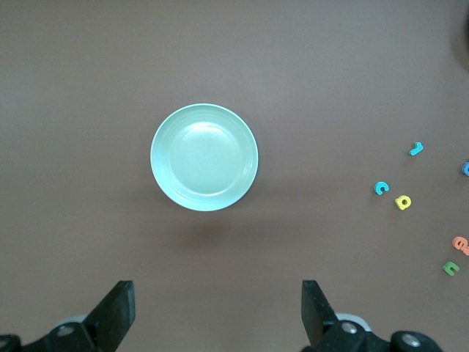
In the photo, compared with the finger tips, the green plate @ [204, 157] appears higher.
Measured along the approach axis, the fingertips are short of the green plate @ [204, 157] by 38 cm.
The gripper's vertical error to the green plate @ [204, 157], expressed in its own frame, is 7 cm up.
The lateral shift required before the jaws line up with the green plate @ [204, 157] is 5 cm to the left.
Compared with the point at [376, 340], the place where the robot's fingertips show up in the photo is higher.
